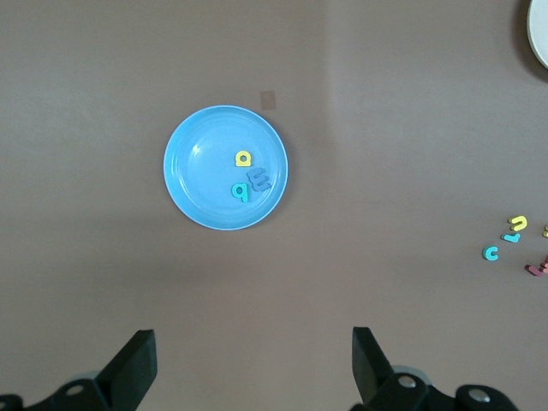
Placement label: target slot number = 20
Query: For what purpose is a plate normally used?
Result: A plate is normally used for holding or serving food.
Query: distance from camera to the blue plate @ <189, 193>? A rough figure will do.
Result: approximately 55 cm
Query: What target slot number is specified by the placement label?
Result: Slot number 20.
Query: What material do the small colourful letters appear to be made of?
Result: The small letters appear to be made of plastic.
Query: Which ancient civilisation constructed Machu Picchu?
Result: The Inca civilisation.
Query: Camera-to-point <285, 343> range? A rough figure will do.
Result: approximately 60 cm
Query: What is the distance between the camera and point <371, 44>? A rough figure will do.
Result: approximately 52 cm
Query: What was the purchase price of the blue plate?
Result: The purchase price of the blue plate cannot be determined from the photo.
